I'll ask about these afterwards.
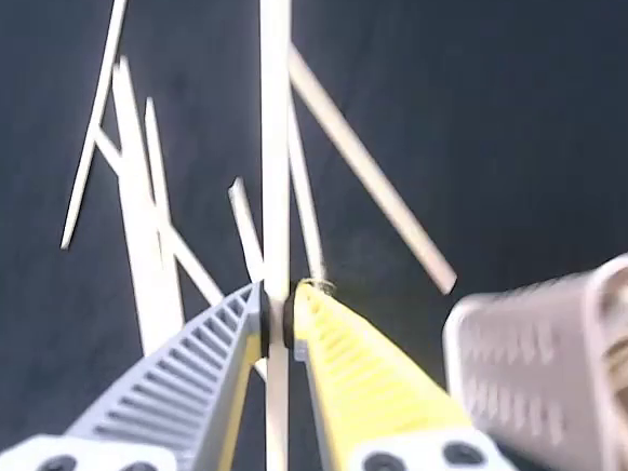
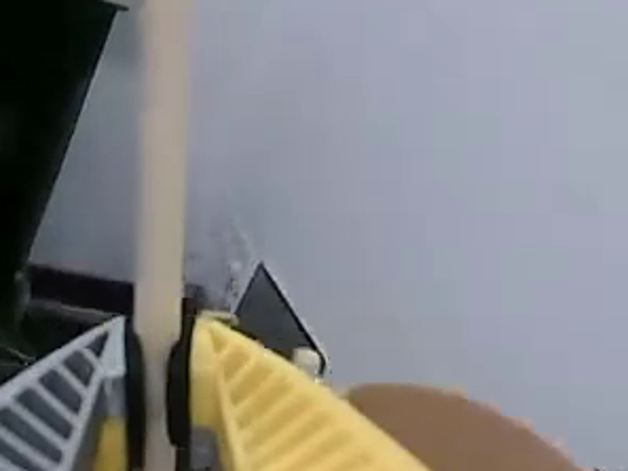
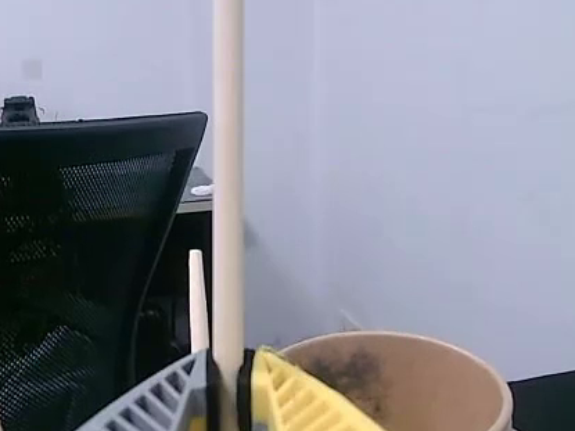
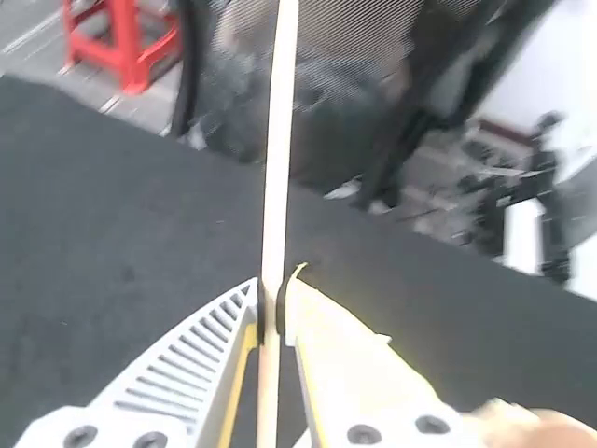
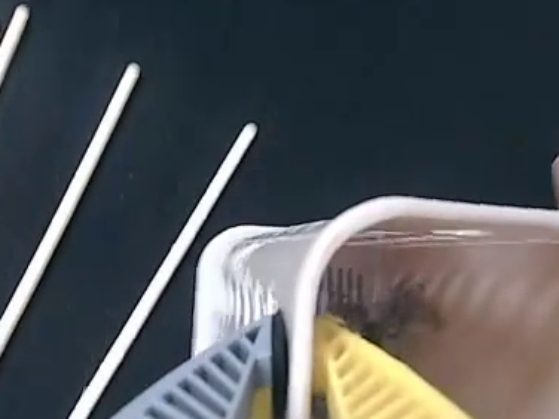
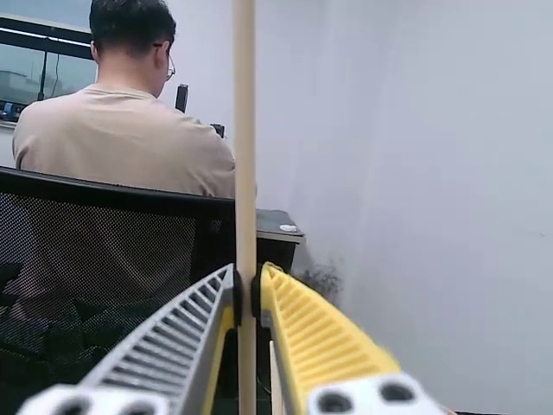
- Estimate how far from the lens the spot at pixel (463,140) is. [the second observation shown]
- The range from the camera to the spot at pixel (463,140) is 41.1 inches.
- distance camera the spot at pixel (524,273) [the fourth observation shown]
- The spot at pixel (524,273) lies at roughly 19.2 inches from the camera.
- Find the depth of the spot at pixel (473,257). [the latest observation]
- The image puts the spot at pixel (473,257) at a depth of 37.6 inches.
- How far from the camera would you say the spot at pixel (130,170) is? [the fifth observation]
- The image puts the spot at pixel (130,170) at a depth of 11.2 inches.
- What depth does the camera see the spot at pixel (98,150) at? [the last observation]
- The image puts the spot at pixel (98,150) at a depth of 25.9 inches.
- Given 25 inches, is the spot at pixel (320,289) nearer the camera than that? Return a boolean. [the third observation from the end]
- True
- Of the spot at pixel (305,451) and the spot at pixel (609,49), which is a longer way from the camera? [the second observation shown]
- Between the spot at pixel (305,451) and the spot at pixel (609,49), the object deeper in the scene is the spot at pixel (609,49).
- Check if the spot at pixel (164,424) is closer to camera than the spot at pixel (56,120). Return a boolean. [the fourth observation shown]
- True
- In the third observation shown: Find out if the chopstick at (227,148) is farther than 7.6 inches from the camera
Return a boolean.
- False
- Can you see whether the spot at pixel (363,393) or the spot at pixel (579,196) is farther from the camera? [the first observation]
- Of the two, the spot at pixel (363,393) and the spot at pixel (579,196), the farther is the spot at pixel (579,196).
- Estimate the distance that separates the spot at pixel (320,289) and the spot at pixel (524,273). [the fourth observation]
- A straight line from the spot at pixel (320,289) to the spot at pixel (524,273) would be 9.6 inches long.
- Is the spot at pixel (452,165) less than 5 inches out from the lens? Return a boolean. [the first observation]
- False
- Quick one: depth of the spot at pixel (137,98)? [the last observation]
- The z-distance from the camera to the spot at pixel (137,98) is 28.4 inches.
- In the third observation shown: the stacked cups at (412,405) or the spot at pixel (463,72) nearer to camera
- Between the stacked cups at (412,405) and the spot at pixel (463,72), the one that comes first in depth is the stacked cups at (412,405).
